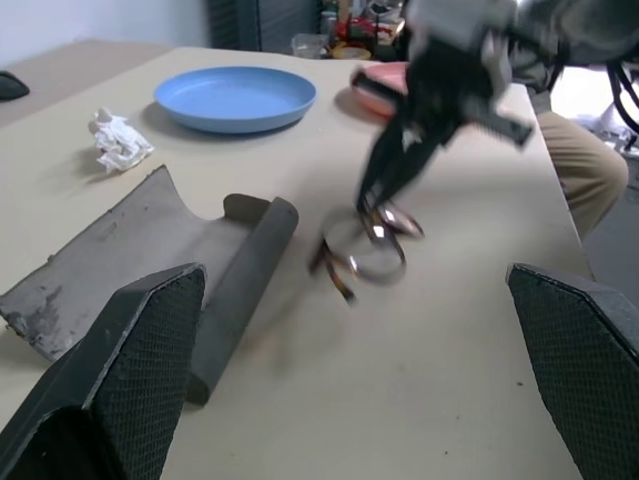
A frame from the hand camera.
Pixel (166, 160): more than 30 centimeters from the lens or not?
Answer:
yes
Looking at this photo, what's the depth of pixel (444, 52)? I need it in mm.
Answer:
roughly 230 millimeters
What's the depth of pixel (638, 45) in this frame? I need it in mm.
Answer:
roughly 298 millimeters
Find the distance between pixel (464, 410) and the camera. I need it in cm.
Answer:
roughly 21.4 centimeters
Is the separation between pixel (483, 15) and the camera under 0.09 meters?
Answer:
no
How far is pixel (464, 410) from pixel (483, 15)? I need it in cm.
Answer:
roughly 19.4 centimeters
